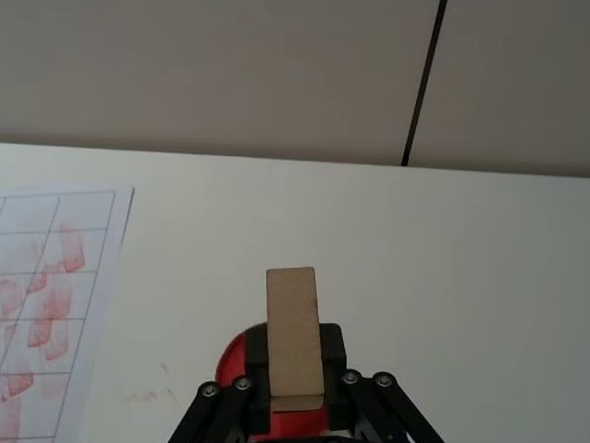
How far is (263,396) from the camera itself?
14.9 centimetres

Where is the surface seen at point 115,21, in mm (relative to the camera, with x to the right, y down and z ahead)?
(-105, -118, 271)

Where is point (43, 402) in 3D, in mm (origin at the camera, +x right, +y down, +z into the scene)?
(-126, 91, 231)

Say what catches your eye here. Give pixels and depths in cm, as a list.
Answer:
- stamp (294, 333): 16.1 cm

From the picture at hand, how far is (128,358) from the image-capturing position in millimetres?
246

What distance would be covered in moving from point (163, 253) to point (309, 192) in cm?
10.2

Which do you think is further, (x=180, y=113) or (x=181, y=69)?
(x=180, y=113)

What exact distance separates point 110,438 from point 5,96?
0.242 m

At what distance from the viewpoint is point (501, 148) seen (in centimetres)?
32.2

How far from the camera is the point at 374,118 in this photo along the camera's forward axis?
1.019 ft

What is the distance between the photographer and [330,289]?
0.272m

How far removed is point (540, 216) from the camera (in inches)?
11.98

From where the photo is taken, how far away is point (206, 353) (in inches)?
9.79

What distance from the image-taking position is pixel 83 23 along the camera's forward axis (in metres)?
0.274

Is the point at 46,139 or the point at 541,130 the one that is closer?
the point at 541,130

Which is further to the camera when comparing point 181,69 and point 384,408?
point 181,69

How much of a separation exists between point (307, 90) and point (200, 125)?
8.0cm

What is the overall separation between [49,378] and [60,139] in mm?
183
